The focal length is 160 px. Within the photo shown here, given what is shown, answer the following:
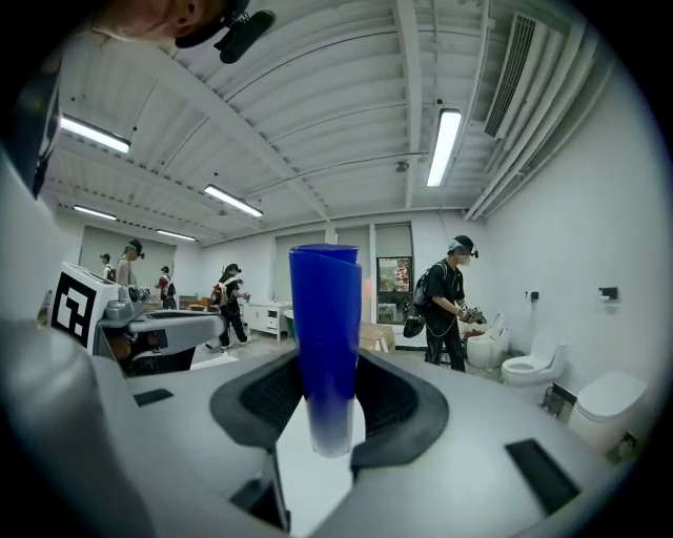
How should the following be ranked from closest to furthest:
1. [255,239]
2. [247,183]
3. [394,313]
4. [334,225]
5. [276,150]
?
[276,150], [247,183], [394,313], [334,225], [255,239]

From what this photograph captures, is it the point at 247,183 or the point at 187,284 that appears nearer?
the point at 247,183

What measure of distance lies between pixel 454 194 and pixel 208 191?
13.510ft

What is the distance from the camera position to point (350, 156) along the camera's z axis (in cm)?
181.2

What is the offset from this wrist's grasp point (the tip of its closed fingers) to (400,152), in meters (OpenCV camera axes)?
(0.859, -1.588, 1.566)

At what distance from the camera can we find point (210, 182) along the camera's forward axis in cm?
209.1

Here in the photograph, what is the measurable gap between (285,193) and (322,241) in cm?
136.1

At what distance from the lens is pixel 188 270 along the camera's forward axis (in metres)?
4.510

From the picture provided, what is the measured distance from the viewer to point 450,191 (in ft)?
7.400

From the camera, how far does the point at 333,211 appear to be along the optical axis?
10.747ft

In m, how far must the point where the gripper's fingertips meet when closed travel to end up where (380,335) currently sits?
1.725

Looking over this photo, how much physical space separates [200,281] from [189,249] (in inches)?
50.26

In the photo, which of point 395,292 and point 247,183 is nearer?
point 247,183

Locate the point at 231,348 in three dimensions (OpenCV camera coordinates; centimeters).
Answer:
(-189.5, 142.2, 248.7)

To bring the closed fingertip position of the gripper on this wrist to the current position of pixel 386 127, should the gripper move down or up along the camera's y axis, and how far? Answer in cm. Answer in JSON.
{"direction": "up", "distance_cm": 163.4}

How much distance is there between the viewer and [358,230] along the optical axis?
135.54 inches

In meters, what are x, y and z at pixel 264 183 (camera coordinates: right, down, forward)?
(-1.170, -1.497, 2.349)

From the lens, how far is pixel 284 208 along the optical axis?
10.651ft

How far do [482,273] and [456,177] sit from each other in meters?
1.779

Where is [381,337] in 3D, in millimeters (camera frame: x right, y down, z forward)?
(496, 693, 1559)

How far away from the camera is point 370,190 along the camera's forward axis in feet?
8.462

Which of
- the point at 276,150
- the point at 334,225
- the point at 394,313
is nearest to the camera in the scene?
the point at 276,150

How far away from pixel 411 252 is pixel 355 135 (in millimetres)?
2351

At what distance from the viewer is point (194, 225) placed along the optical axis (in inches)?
139.93

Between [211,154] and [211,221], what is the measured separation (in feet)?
8.381

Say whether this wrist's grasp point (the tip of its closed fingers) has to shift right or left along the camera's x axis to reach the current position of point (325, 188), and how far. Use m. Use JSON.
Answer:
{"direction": "left", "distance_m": 0.140}

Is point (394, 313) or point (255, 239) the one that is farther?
point (255, 239)
